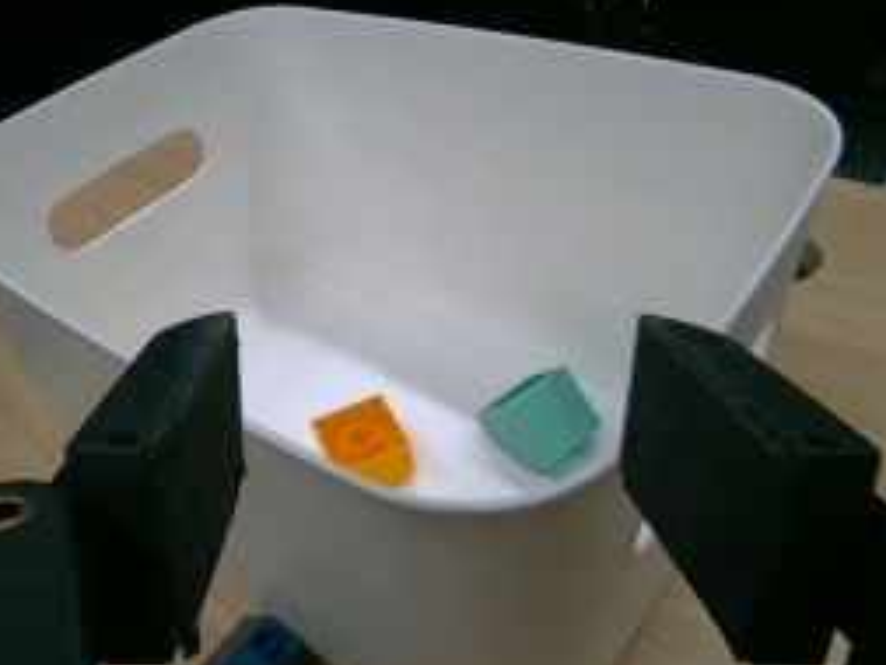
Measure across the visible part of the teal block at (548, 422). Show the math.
Actual size: about 3.9 cm
Endpoints: (506, 451), (587, 397)
Size in the image = sqrt((587 - 506)^2 + (451 - 397)^2) = 97 px
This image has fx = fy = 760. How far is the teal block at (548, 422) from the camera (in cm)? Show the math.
Distance from the camera = focal length * actual size / size in the image = 760 * 3.9 / 97 = 30.6 cm
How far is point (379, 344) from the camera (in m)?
0.374
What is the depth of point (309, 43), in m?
0.331
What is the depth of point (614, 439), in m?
0.309
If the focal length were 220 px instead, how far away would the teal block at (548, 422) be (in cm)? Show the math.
Distance from the camera = focal length * actual size / size in the image = 220 * 3.9 / 97 = 8.8 cm
